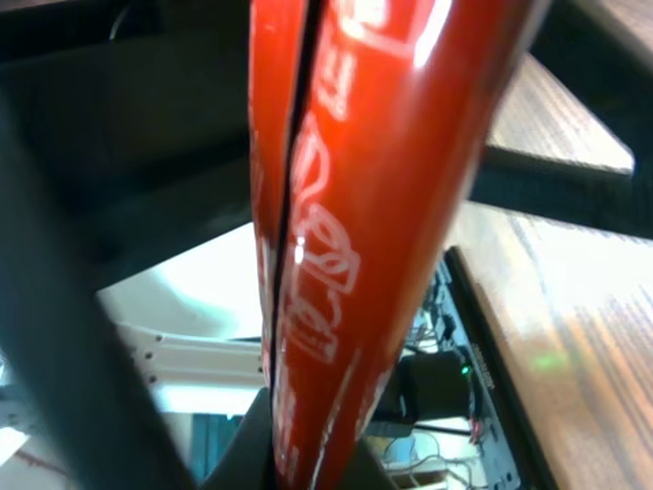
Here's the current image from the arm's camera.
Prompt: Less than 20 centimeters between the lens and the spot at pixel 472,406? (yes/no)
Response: No

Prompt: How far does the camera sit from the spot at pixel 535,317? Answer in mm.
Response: 355 millimeters from the camera.

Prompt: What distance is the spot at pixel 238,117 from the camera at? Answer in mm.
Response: It's 95 millimeters away.

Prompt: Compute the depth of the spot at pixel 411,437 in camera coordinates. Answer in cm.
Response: 39.1 centimeters or so.

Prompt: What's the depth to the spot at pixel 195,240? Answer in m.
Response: Looks like 0.096 meters.

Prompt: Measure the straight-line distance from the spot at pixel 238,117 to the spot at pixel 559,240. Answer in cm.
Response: Roughly 28.4 centimeters.

